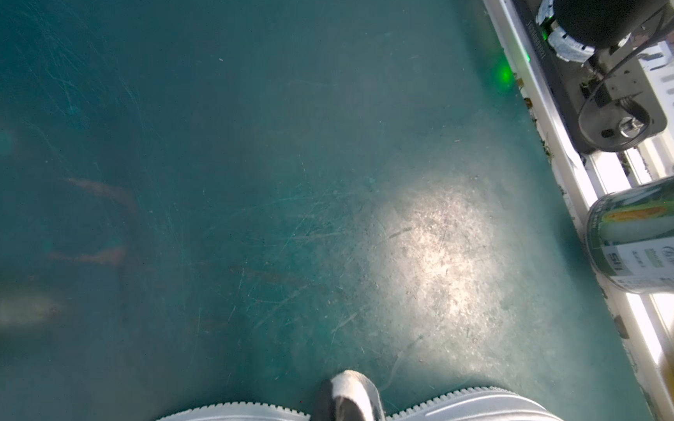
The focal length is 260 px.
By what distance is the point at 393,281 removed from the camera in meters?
0.183

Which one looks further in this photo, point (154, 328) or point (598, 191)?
point (598, 191)

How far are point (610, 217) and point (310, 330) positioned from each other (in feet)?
0.715

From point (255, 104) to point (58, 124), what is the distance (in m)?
0.144

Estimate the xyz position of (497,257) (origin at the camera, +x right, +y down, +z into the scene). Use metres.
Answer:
(0.117, 0.033, 0.191)

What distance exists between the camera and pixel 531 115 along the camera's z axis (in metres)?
0.220

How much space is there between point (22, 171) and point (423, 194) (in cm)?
29.1

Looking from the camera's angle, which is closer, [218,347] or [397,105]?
[218,347]

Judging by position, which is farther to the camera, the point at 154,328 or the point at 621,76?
the point at 621,76

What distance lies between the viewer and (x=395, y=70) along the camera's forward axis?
224mm

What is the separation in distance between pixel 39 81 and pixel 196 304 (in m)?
0.203

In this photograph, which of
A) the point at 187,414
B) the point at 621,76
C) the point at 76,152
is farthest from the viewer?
the point at 621,76

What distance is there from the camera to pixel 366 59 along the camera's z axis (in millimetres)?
226

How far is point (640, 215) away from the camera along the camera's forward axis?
0.165 meters

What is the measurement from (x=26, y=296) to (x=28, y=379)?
0.050m

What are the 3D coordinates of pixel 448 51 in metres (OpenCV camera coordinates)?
(0.092, -0.122, 0.231)

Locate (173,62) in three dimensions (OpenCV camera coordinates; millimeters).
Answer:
(-129, -108, 218)

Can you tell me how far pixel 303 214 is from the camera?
19.2 centimetres

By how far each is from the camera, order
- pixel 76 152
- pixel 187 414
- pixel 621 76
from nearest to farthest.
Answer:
pixel 187 414, pixel 76 152, pixel 621 76

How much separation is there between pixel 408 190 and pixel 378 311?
8.5 centimetres

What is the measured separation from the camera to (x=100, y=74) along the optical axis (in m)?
0.212

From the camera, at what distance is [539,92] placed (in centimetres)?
22.1

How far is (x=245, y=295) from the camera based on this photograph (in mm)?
176
